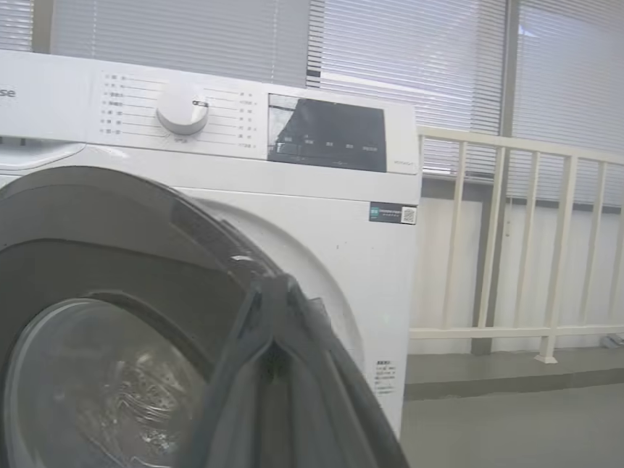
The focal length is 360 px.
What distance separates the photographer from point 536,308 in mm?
1313

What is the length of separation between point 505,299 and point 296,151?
1.121m

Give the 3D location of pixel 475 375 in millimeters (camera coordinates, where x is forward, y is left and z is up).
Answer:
(1372, -594, -520)

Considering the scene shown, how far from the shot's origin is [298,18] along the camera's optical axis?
987 millimetres

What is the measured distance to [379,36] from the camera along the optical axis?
3.485 ft

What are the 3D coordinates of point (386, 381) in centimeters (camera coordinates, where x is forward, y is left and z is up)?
(46.4, -9.2, -18.5)

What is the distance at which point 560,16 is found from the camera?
119.8cm

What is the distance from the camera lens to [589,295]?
52.52 inches

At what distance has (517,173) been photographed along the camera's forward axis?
117.3cm

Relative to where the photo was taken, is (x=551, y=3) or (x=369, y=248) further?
(x=551, y=3)

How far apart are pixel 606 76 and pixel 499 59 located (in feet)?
1.441

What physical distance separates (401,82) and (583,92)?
2.219 feet

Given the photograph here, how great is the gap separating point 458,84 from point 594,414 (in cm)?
120.4

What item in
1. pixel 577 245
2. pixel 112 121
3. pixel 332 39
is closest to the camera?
pixel 112 121

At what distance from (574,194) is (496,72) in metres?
0.474

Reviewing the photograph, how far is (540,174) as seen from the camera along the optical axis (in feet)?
3.892

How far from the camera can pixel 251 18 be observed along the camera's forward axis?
0.955 meters

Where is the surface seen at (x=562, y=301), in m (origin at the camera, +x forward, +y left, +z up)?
(1.326, -0.882, -0.239)

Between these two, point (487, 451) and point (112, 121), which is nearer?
point (112, 121)

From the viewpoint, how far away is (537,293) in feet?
4.265

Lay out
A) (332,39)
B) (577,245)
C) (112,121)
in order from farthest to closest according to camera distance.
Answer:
1. (577,245)
2. (332,39)
3. (112,121)

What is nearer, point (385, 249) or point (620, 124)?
point (385, 249)

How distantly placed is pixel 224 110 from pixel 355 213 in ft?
0.652
